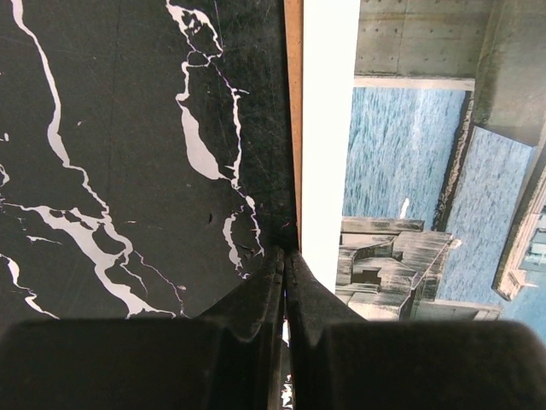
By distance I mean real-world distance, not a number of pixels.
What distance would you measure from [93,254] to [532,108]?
0.539ft

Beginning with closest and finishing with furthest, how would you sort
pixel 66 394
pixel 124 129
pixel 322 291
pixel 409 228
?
pixel 66 394 → pixel 322 291 → pixel 124 129 → pixel 409 228

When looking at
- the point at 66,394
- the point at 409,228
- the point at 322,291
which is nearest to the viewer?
the point at 66,394

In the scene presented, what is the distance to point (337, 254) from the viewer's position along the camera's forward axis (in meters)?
0.146

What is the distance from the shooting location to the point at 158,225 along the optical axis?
13.9 cm

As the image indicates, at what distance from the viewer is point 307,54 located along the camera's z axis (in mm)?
105

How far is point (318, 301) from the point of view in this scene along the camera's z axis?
0.289ft

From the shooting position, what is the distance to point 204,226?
0.140 meters

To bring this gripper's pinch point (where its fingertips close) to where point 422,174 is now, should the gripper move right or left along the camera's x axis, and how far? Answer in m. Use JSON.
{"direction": "right", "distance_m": 0.048}

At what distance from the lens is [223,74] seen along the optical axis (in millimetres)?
109

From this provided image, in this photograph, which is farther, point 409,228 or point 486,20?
point 409,228

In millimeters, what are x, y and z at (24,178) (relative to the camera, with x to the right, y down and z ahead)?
(-83, -9, 127)

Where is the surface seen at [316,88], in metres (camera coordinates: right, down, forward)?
(0.013, -0.035, 0.110)

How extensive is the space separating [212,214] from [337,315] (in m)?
0.071

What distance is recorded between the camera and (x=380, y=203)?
0.135 metres

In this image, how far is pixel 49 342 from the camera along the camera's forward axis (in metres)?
0.033

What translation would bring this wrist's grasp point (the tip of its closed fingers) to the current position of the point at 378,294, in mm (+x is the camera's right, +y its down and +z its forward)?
(42, 20, 11)

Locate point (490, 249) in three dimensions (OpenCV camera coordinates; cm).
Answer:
(8.9, 1.8, 14.5)

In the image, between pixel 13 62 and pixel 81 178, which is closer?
pixel 13 62

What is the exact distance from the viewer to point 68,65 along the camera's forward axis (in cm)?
10.6

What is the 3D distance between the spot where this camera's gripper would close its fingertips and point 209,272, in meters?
0.032

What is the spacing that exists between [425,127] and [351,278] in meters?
0.069

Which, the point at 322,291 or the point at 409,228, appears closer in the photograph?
the point at 322,291

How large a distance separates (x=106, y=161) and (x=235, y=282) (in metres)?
0.070

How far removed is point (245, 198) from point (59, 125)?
0.063 m

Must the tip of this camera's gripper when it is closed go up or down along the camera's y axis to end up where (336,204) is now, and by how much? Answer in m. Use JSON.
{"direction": "up", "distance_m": 0.019}
